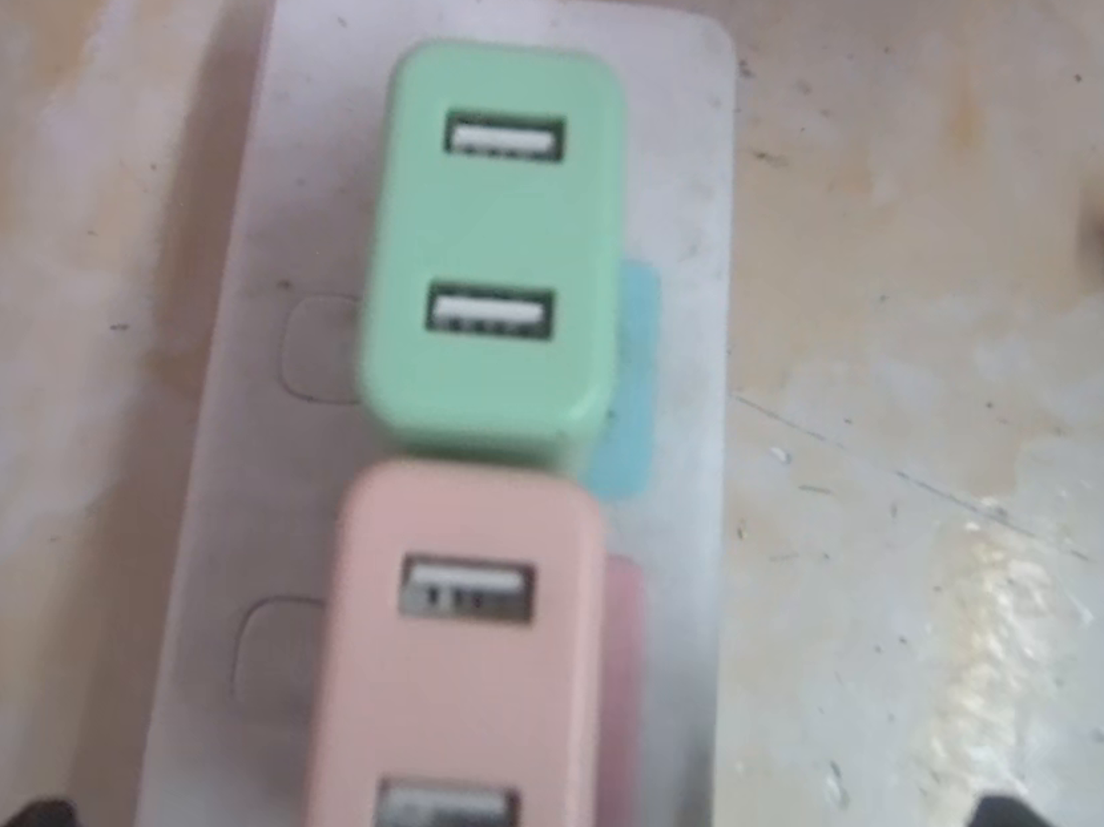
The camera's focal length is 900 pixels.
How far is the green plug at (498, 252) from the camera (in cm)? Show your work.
True size ≈ 4.1 cm
Opposite edges: (475, 459), (521, 47)
Apparent size = √((521 - 475)² + (459 - 47)²) = 415 px
Depth = focal length · true size / apparent size = 900 · 4.1 / 415 = 8.9 cm
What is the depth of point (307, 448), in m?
0.13
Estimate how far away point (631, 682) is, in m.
0.12
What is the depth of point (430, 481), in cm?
8.5
